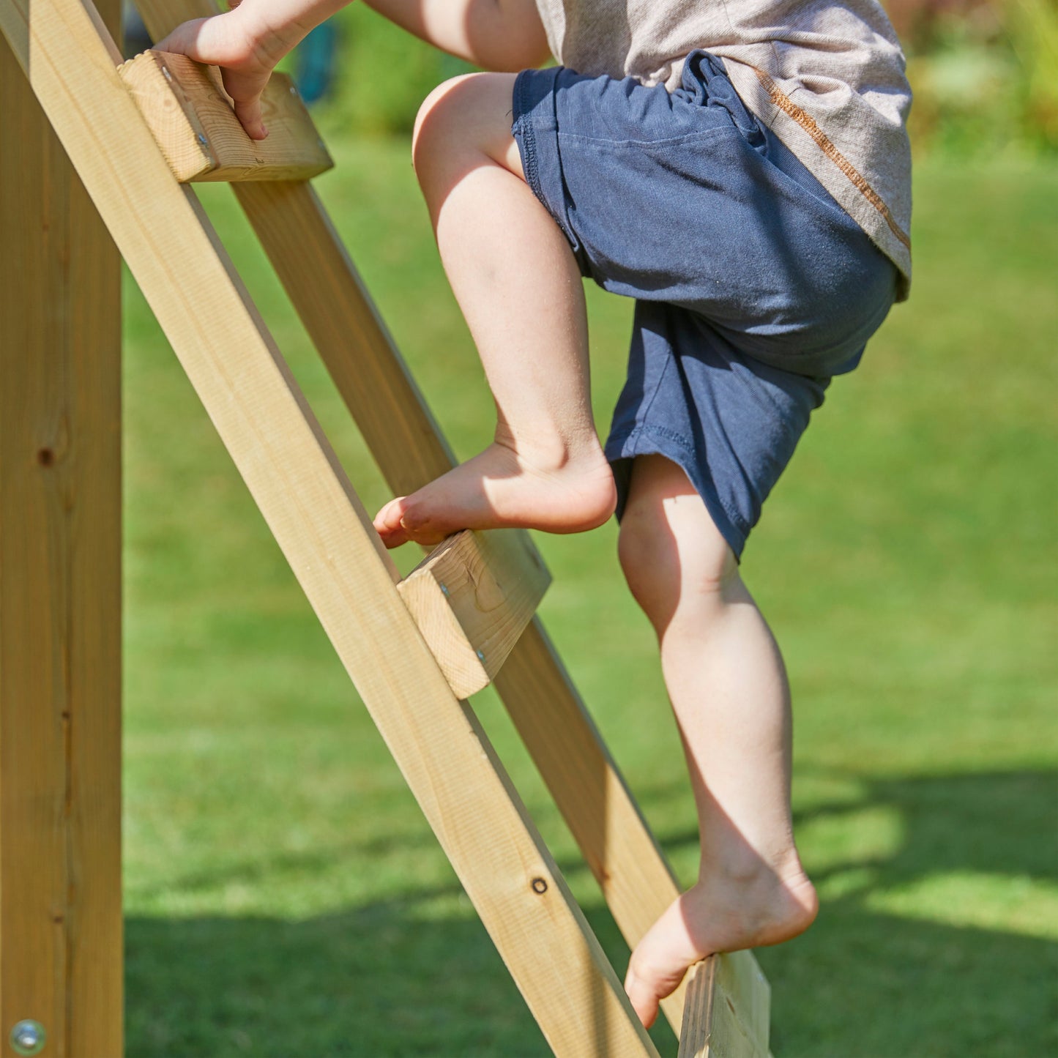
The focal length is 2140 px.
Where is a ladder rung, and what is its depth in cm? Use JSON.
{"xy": [217, 127], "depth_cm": 134.9}
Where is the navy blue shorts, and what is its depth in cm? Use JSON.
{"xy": [703, 271], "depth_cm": 142.0}
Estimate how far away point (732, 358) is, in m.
1.516
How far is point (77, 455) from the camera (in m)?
1.632
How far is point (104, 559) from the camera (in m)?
1.645
